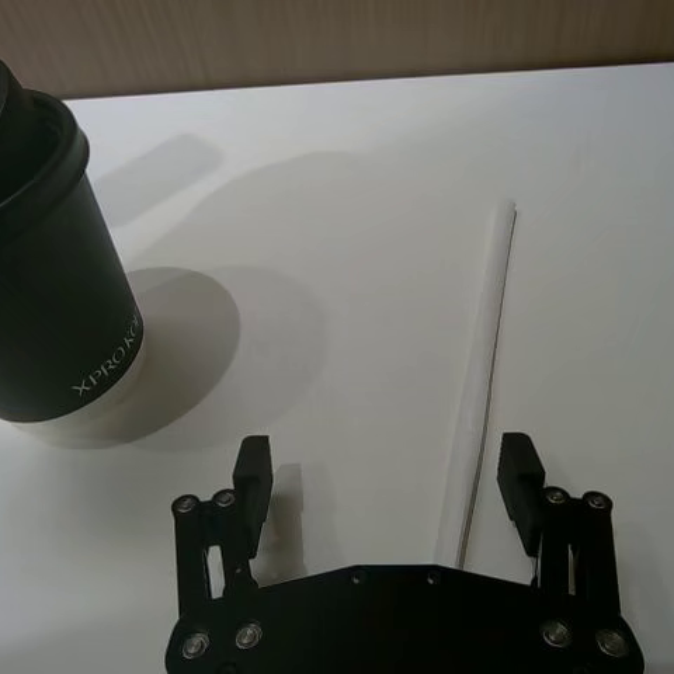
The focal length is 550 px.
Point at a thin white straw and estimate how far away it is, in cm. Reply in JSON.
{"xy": [480, 372], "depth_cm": 20.5}
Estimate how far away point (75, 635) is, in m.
0.16
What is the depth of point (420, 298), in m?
0.23
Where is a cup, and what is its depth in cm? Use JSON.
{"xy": [4, 254], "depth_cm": 13.9}
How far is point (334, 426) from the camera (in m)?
0.20
